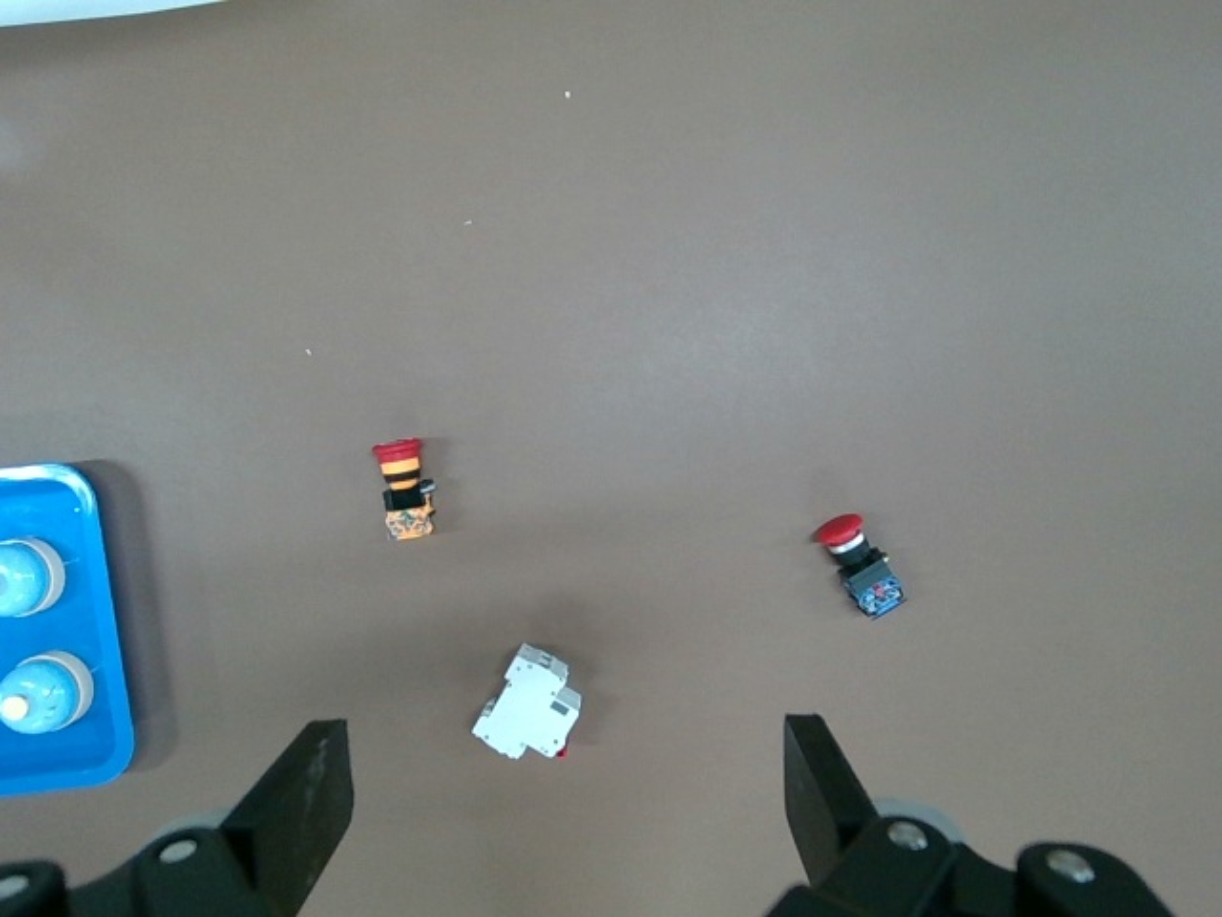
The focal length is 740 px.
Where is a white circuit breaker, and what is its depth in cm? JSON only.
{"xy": [531, 703], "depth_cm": 58.1}
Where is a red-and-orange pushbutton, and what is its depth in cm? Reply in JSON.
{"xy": [405, 491], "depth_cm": 58.0}
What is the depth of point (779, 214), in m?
0.587
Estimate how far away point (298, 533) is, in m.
0.612
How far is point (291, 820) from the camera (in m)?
0.122
